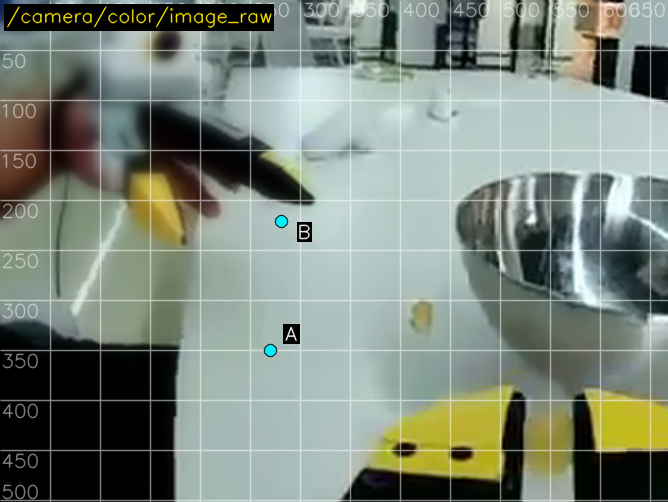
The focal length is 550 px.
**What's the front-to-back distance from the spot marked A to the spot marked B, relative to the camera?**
19.5 centimetres

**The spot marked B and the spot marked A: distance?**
21.4 centimetres

